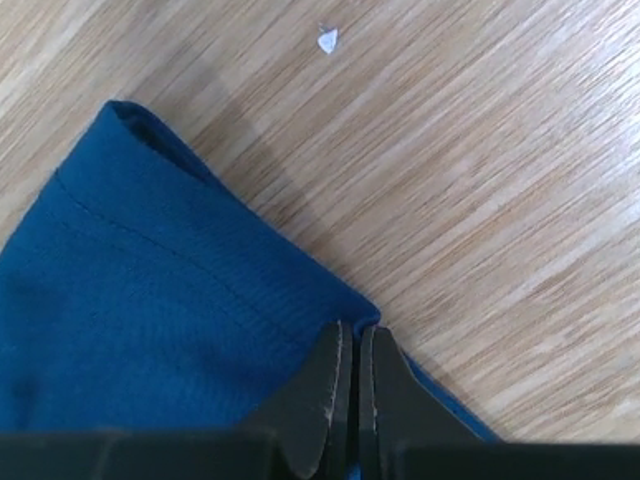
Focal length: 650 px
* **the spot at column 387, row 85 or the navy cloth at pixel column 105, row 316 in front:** the spot at column 387, row 85
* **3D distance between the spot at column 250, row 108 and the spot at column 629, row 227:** 3.4 in
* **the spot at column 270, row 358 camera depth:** 6.3 in
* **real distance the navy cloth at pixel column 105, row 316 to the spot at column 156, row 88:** 2.3 in
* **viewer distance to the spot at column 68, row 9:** 5.8 in
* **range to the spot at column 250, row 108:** 5.7 in
